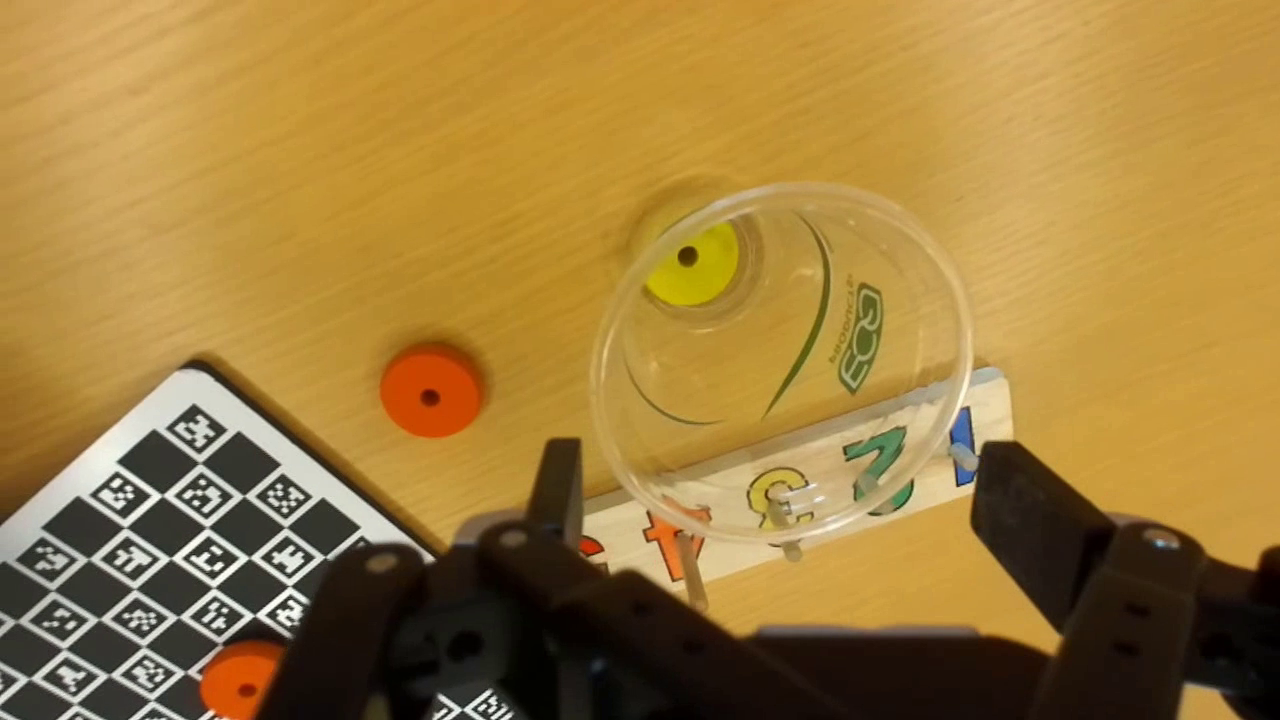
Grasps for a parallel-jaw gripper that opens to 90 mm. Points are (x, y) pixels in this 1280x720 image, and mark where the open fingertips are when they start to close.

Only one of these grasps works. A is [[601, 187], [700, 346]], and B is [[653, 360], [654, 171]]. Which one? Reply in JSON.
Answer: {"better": "A", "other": "slips"}

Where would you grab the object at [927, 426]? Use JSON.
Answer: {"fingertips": [[587, 464], [651, 432]]}

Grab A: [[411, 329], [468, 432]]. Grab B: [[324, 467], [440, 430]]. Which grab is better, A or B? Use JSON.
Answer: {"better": "A", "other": "finger_hits_object"}

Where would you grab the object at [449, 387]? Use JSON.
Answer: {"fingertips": [[355, 364], [509, 406]]}

